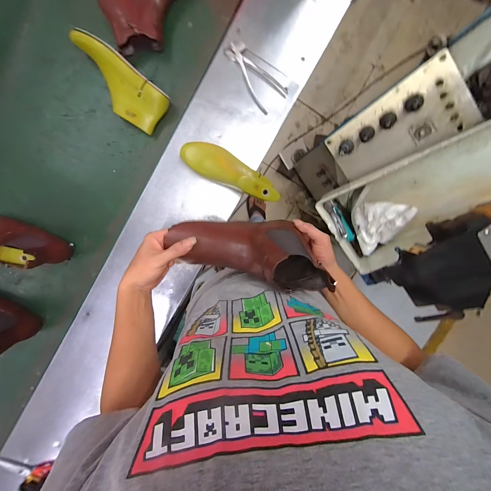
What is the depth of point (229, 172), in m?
0.559
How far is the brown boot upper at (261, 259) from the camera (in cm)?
43.1
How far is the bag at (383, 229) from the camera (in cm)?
75.7
